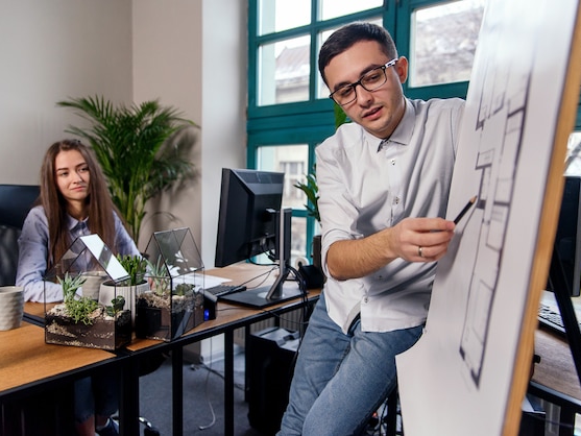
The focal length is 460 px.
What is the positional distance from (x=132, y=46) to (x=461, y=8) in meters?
2.42

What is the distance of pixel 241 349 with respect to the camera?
338 centimetres

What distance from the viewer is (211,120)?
319 centimetres

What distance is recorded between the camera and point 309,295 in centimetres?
197

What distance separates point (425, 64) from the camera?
2.54 metres

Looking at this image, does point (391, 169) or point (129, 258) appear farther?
point (129, 258)

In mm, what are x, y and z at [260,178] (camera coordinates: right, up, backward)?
(-121, 156, -1840)

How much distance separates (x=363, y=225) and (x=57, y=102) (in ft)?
9.01

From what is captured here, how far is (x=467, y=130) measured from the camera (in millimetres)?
749

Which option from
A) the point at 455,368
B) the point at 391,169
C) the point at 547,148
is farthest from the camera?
the point at 391,169

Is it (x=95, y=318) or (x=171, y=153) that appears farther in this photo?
(x=171, y=153)

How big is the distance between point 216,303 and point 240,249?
25 centimetres

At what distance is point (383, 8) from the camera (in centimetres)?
265

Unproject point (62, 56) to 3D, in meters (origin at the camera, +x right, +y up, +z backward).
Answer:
(-1.58, 1.11, -3.18)

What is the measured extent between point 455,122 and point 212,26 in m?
2.41

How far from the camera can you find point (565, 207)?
1.28m

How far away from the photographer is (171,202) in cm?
339

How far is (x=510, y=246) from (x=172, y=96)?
10.6 feet

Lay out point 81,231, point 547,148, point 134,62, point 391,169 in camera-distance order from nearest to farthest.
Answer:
point 547,148
point 391,169
point 81,231
point 134,62

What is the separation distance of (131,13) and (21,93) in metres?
1.08

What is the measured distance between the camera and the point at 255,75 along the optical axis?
131 inches

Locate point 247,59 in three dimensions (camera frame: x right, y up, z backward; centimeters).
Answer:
(-31, 116, -339)
